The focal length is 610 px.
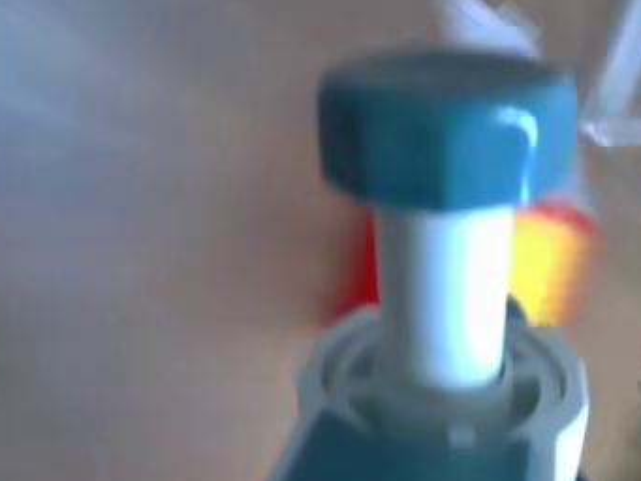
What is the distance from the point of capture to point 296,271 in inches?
11.07

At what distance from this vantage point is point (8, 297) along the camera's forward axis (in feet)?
0.61

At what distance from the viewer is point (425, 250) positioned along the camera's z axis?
0.211ft

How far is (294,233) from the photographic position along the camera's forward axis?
0.27 m

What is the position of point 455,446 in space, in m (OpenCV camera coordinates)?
(0.015, 0.023, 0.067)

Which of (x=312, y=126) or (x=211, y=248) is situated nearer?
(x=211, y=248)

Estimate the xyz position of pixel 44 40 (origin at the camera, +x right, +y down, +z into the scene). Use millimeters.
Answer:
(-72, -53, 174)

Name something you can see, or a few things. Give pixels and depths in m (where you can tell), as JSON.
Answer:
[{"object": "blurred red-and-yellow tip box", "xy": [555, 267]}, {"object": "teal-and-white plastic pipette", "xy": [437, 282], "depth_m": 0.065}]

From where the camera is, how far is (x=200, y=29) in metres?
0.21

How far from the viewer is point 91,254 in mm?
203

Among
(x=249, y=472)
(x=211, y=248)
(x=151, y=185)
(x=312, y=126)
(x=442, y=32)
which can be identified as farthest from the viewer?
(x=442, y=32)

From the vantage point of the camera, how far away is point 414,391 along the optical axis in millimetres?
72

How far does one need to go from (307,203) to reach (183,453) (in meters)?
0.12

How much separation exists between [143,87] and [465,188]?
0.16 meters

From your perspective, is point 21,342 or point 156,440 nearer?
point 21,342

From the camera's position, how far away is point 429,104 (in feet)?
0.19

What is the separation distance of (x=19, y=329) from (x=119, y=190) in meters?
0.05

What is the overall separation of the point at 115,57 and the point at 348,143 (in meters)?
0.15
